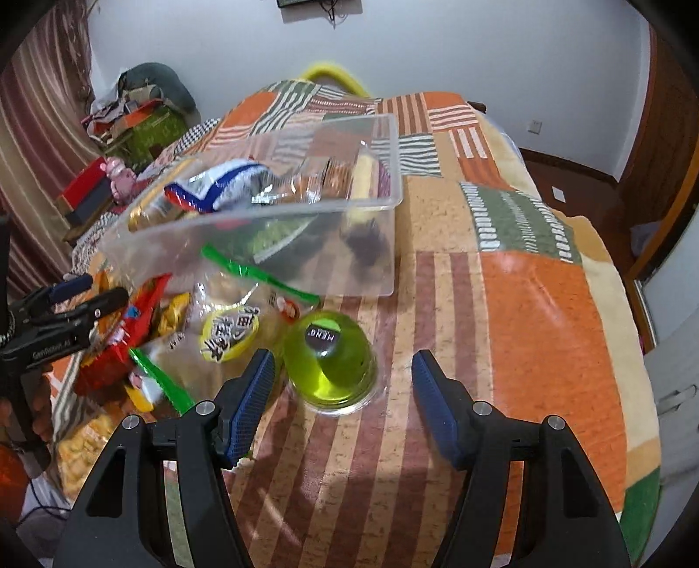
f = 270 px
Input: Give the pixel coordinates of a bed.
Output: [546, 306]
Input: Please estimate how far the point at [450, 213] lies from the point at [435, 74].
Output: 143.4 cm
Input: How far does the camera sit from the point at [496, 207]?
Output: 18.9 cm
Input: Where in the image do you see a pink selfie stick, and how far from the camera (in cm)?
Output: Not in the image
